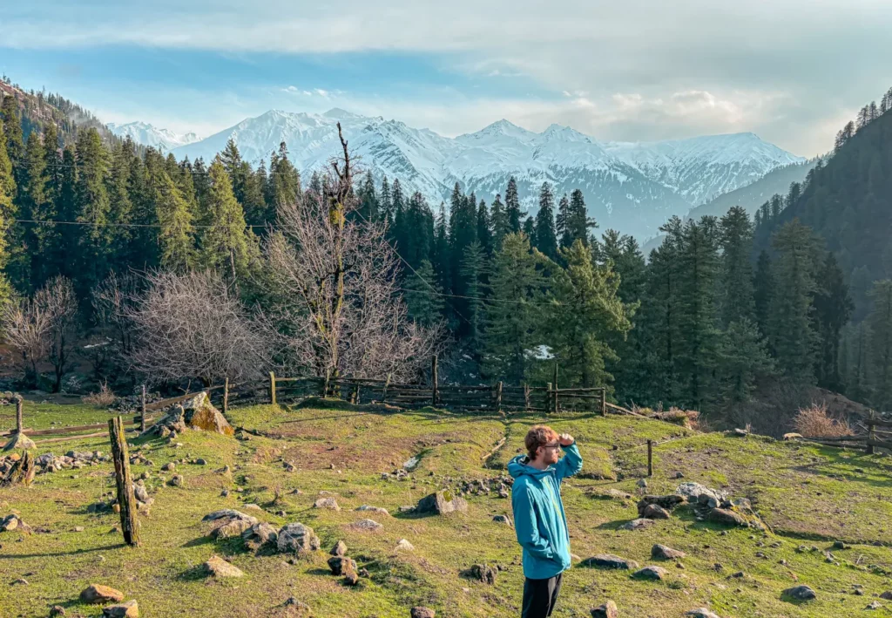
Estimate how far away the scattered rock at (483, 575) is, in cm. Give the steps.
Endpoints: (470, 568), (496, 577)
Real size ~ 40.2 cm
Size in the image = sqrt((496 - 470)**2 + (577 - 568)**2) = 28 px
Focal length ~ 590 px
Depth = focal length * real size / size in the image = 590 * 40.2 / 28 = 847.1 cm
